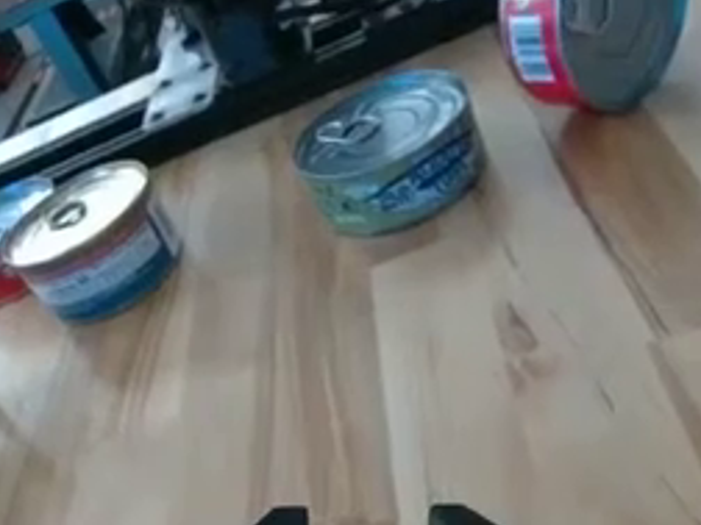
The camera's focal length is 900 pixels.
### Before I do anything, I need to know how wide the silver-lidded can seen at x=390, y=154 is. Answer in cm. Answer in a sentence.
The breadth of the silver-lidded can seen at x=390, y=154 is about 8 centimeters.

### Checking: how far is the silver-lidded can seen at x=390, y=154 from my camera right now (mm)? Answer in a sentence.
The depth of the silver-lidded can seen at x=390, y=154 is 389 millimeters.

